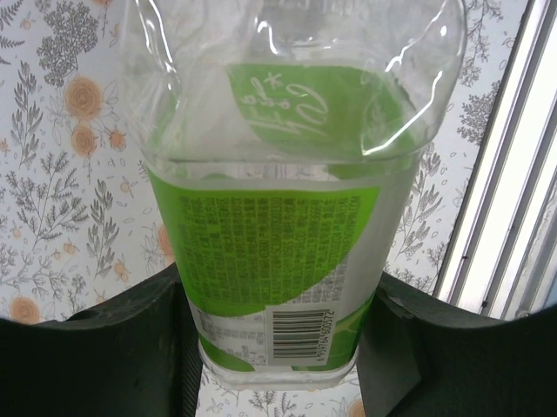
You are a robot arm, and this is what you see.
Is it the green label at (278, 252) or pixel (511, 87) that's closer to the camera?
The green label at (278, 252).

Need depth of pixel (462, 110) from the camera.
29.0 centimeters.

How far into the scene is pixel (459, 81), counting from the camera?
28.6 centimeters.

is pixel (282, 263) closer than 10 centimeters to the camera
Yes.

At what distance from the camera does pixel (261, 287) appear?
7.6 centimeters.

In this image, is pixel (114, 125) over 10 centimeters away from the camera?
Yes.

